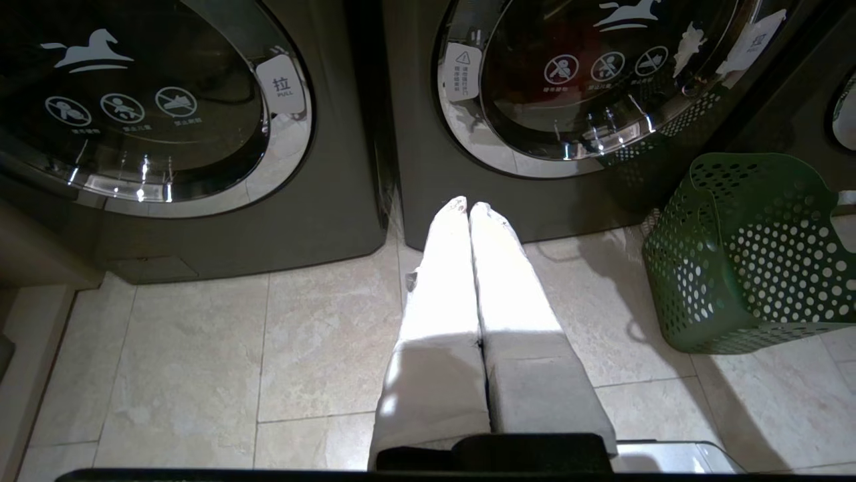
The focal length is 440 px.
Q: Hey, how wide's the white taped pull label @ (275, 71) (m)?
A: I'd put it at 0.055 metres.
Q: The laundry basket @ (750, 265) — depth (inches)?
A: About 40.6 inches.
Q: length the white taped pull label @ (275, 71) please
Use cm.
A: It measures roughly 8.8 centimetres.
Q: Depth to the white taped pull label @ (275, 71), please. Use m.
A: Maybe 0.624 metres.
